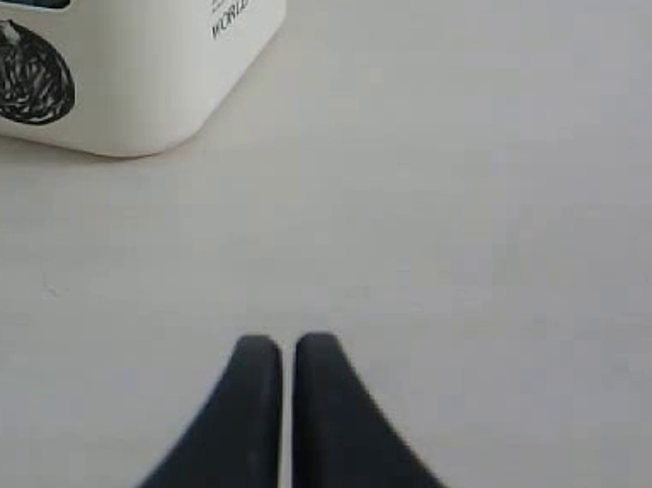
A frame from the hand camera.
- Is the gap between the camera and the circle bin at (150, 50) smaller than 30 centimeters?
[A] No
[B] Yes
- [A]
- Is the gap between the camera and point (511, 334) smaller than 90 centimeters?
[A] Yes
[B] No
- [A]
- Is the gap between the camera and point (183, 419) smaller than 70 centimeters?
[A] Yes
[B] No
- [A]
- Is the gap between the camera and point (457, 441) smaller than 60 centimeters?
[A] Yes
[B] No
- [A]
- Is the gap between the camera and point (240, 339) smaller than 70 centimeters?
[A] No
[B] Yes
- [B]
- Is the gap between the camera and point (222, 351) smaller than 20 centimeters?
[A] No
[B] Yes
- [A]
